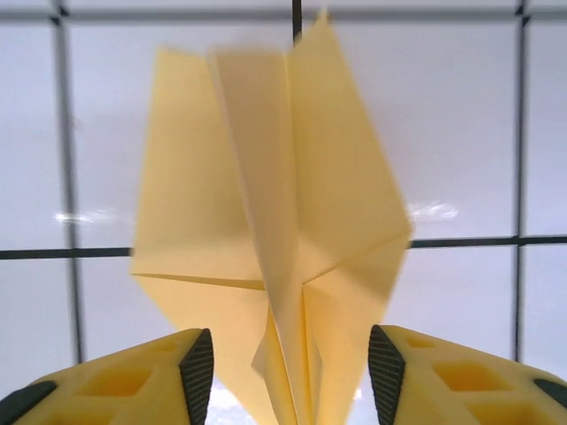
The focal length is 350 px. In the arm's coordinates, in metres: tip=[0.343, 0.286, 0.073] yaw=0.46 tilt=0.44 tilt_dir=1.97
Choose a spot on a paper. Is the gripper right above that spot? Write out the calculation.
Paper: pixel (275, 229)
Going straight down, the gripper lands at: (286, 296)
Error right in the image ≈ -0.005 m
Error up in the image ≈ 0.027 m
Image right, in the arm's axes = (cos(yaw), sin(yaw)) = (cos(0.46), sin(0.46)) = (0.896, 0.444)
Image up, in the arm's axes = (-sin(yaw), cos(yaw)) = (-0.444, 0.896)
Move = error right · image right + error up · image up = -0.005 · (0.896, 0.444) + 0.027 · (-0.444, 0.896) = (-0.016, 0.022) m
New position = tip + move = (0.343, 0.286) + (-0.016, 0.022) = (0.327, 0.308) m
Length of the move = √((-0.016)² + 0.022²) = 0.027 m
Lined up (within 0.02 m)? 0.027 ≥ 0.02, so no
